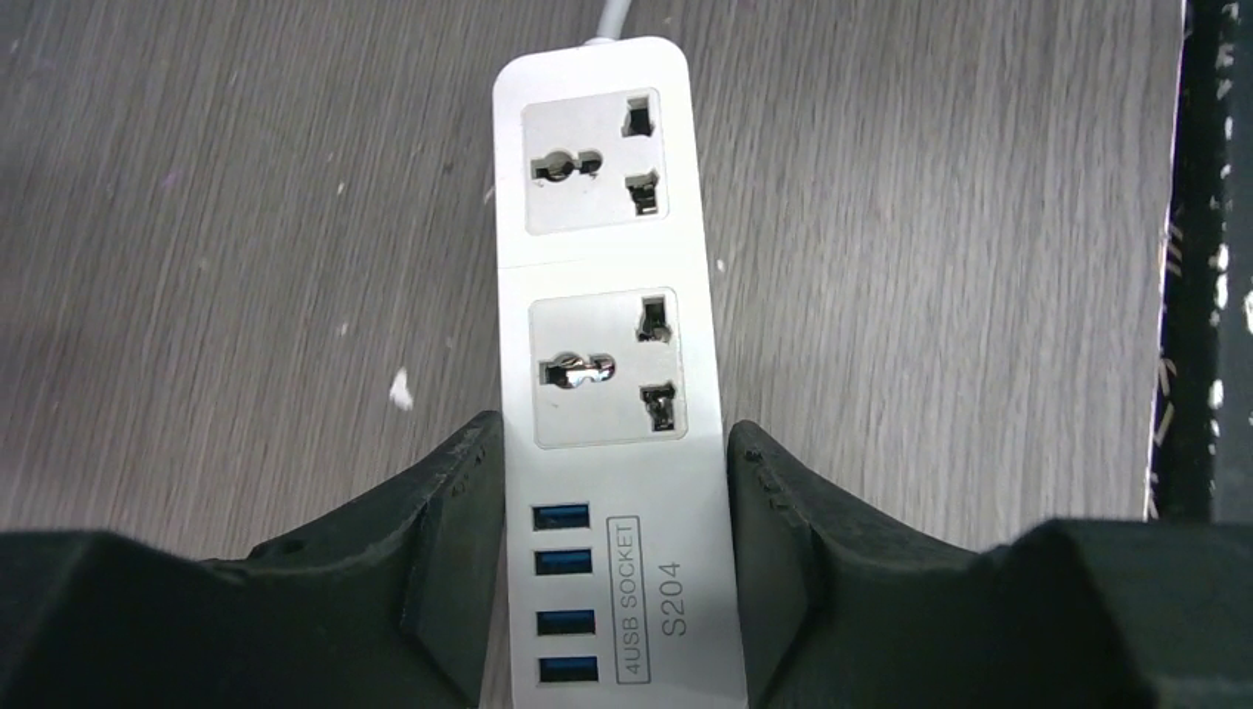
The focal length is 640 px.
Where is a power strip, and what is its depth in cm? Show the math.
Location: (624, 616)
Endpoints: (502, 382), (715, 371)
Apparent span = √((715 - 502)² + (382 - 371)²) = 213 px
Actual span ≈ 4.8 cm
Depth = focal length · actual span / apparent span = 640 · 4.8 / 213 = 14.4 cm
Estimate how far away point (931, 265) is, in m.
0.164
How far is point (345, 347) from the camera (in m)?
0.188
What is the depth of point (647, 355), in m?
0.141
